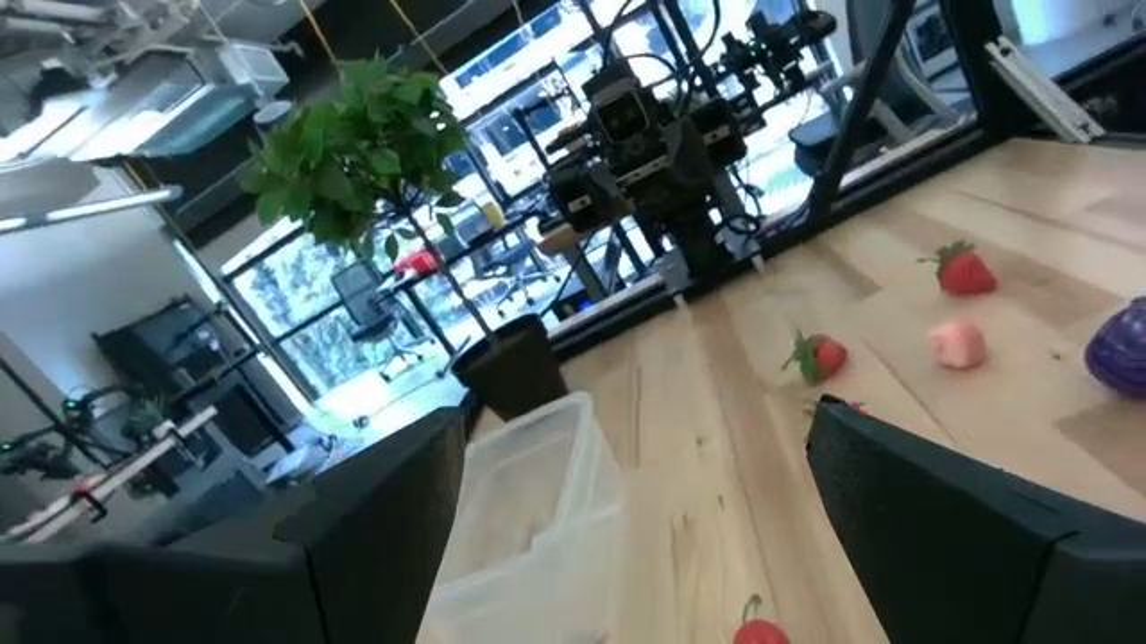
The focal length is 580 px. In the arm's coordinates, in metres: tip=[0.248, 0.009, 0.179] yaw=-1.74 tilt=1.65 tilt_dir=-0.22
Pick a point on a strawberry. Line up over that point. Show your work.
Strawberry: at (964, 276)
Where the gripper would land: below the image
Error right in the image ≈ 0.230 m
Error up in the image ≈ 0.322 m
Image right, in the arm's axes = (cos(yaw), sin(yaw)) = (cos(-1.74), sin(-1.74)) = (-0.168, -0.986)
Image up, in the arm's axes = (-sin(yaw), cos(yaw)) = (0.986, -0.168)
Move = error right · image right + error up · image up = 0.230 · (-0.168, -0.986) + 0.322 · (0.986, -0.168) = (0.279, -0.281) m
Target = tip + move = (0.248, 0.009) + (0.279, -0.281) = (0.527, -0.272) m
Distance to move = √(0.279² + (-0.281)²) = 0.396 m
Lined up before the move (within 0.02 m)? 0.396 ≥ 0.02, so no
